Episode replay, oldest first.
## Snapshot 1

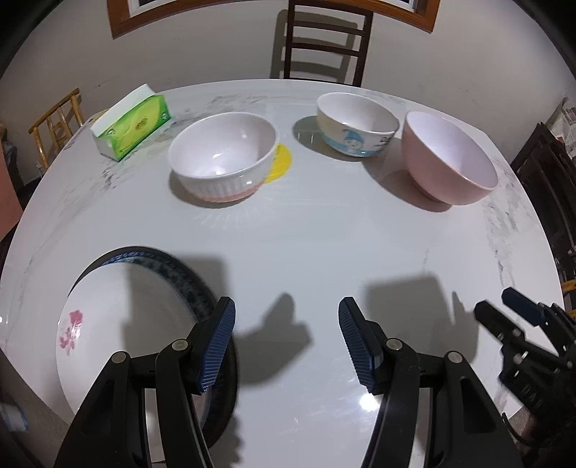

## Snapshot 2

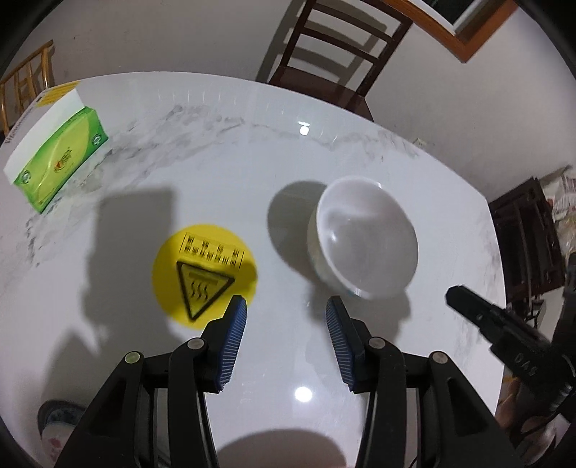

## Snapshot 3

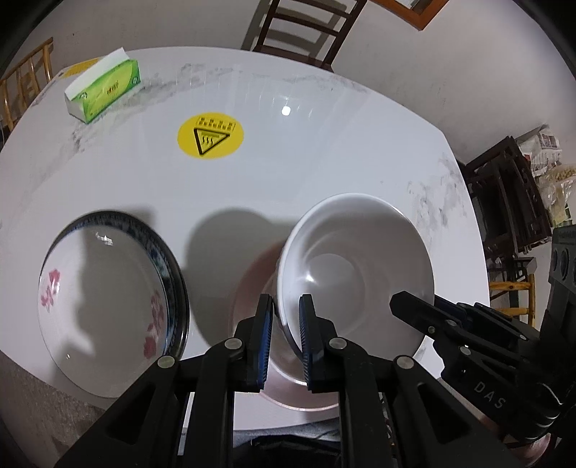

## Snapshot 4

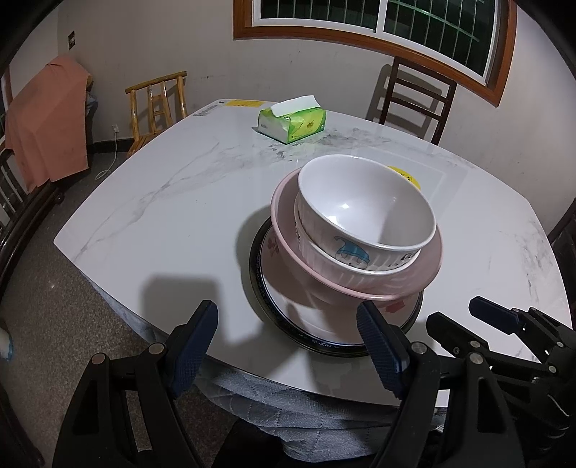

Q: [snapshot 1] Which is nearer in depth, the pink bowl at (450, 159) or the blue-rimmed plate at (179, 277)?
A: The blue-rimmed plate.
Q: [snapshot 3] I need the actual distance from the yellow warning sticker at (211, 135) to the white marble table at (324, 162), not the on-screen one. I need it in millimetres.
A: About 176 mm.
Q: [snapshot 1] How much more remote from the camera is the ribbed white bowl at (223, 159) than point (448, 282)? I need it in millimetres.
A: About 50 mm.
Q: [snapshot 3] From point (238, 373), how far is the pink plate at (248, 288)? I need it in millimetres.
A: About 88 mm.
